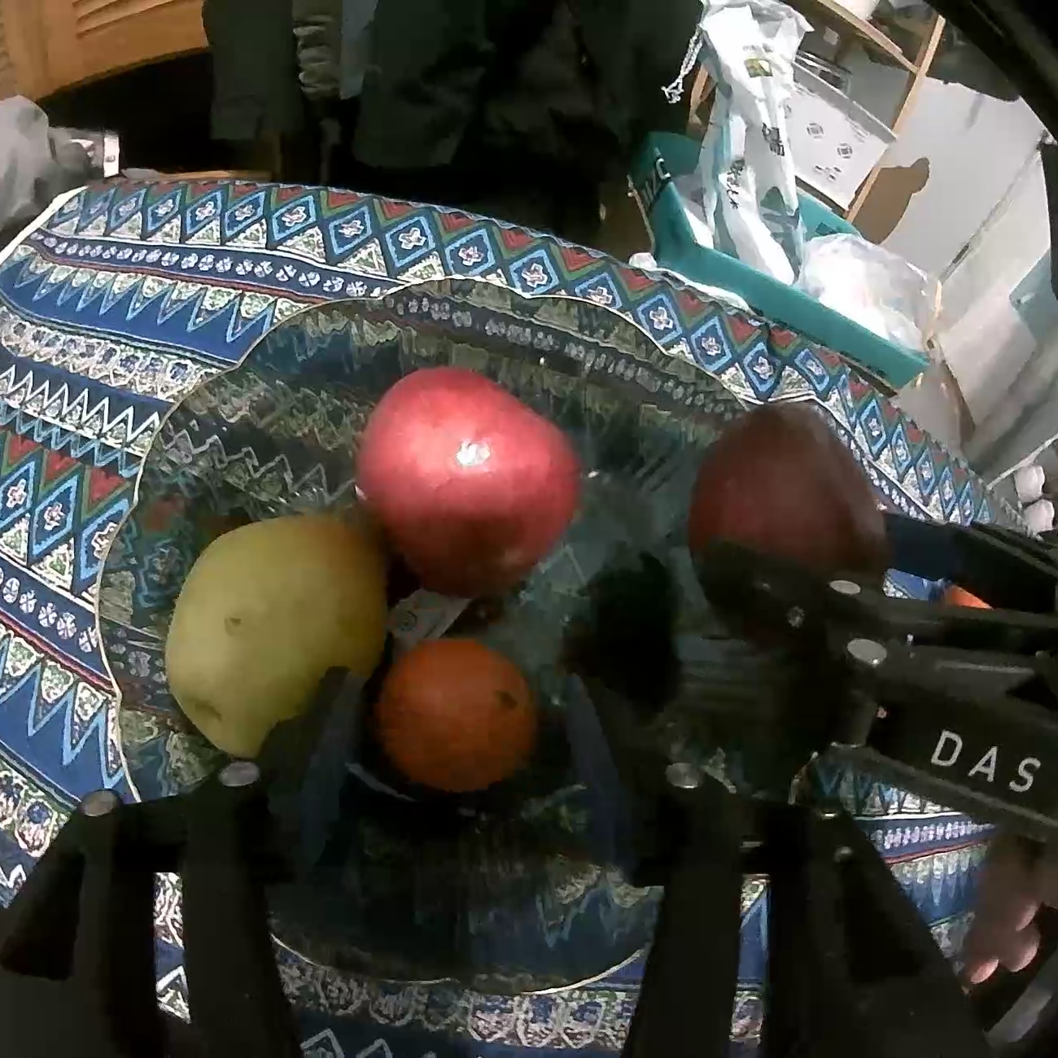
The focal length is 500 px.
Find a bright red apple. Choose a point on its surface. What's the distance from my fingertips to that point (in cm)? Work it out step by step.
Where the fingertips would meet: pixel (457, 678), depth ≈ 13.1 cm
Bright red apple: pixel (466, 477), depth ≈ 13.0 cm
Forward = object depth - fingertip depth = 13.0 - 13.1 = -0.1 cm
Right of the fingertips ≈ 0.2 cm
Down from the fingertips ≈ -5.3 cm
Distance = √(forward² + right² + down²) = √((-0.1)² + 0.2² + (-5.3)²) = 5.3 cm
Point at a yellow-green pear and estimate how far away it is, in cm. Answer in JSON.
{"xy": [274, 627], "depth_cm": 11.5}
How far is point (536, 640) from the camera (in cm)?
18.4
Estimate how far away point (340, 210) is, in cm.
23.9
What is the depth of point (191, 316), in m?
0.218
